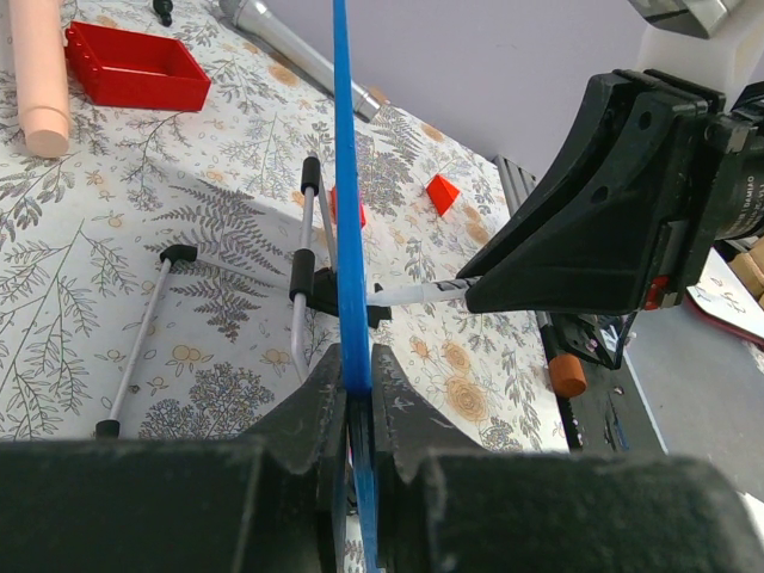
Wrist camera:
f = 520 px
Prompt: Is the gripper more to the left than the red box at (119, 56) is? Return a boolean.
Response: False

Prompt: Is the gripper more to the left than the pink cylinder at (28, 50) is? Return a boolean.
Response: False

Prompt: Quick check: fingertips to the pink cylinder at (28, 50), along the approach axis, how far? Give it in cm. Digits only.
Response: 28.3

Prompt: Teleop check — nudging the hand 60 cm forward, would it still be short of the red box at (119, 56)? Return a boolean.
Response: False

